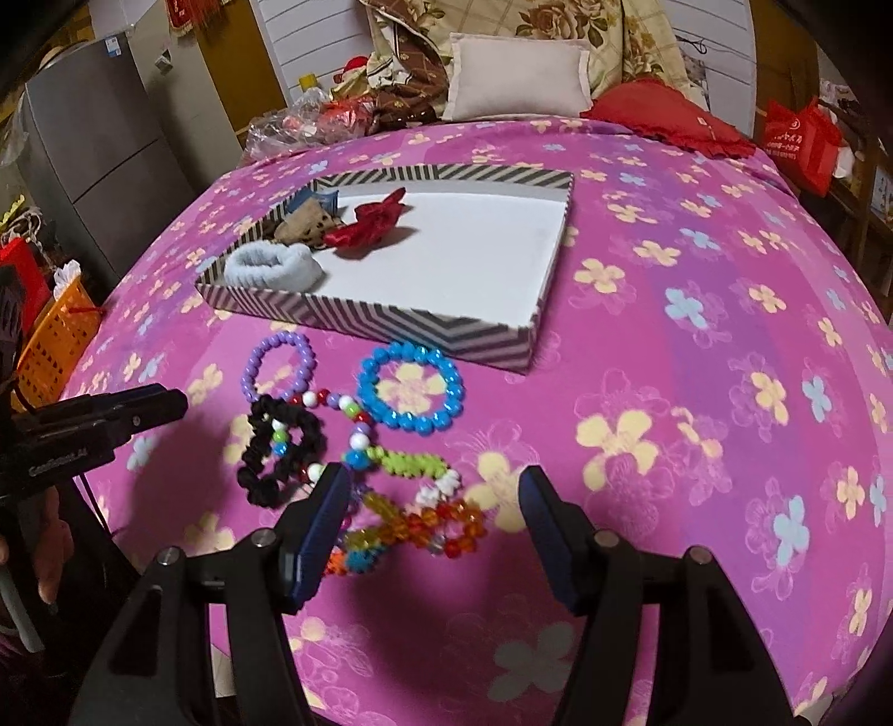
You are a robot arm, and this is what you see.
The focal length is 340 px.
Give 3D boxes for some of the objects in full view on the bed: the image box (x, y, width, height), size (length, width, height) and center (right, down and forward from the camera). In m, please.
multicolored bead bracelet: [292, 389, 83, 82], [0.073, 0.025, 0.017], [-0.058, 0.030, 0.178] m

